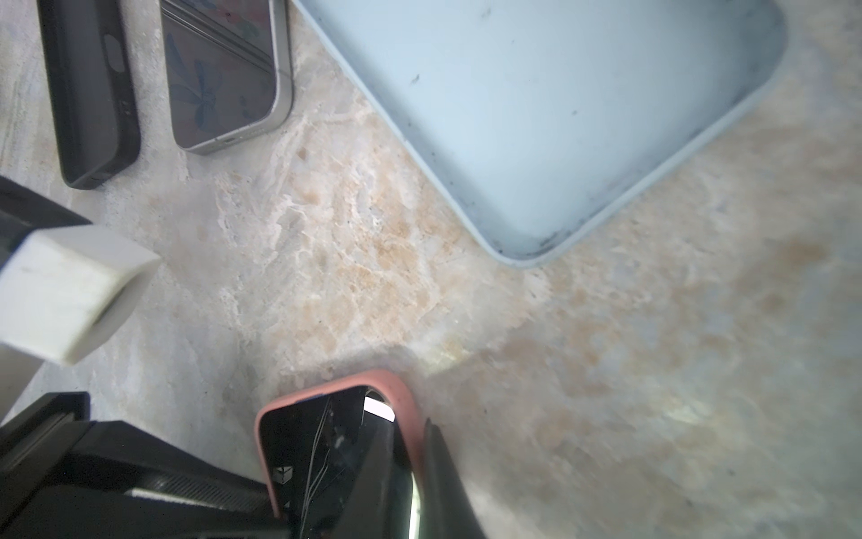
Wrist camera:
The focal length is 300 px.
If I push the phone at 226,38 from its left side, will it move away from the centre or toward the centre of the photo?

toward the centre

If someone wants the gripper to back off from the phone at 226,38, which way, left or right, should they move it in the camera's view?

right

